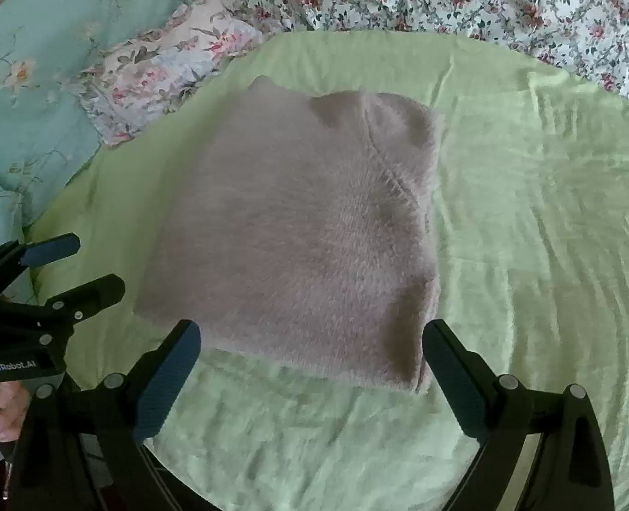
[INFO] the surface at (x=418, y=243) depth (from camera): 164mm
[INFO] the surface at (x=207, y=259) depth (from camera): 193mm
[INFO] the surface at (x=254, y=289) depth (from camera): 179mm
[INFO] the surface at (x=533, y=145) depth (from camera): 247mm
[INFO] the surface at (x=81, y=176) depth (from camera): 402mm
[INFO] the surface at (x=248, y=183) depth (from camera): 205mm
